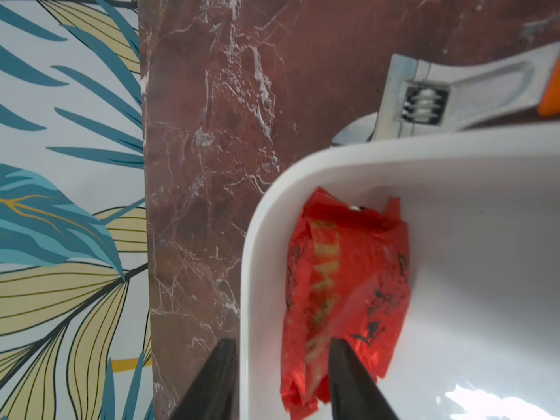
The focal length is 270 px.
**What's the fingertip-to-target distance if the target is the red tea bag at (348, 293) in inches? Format: JSON**
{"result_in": 1.3}

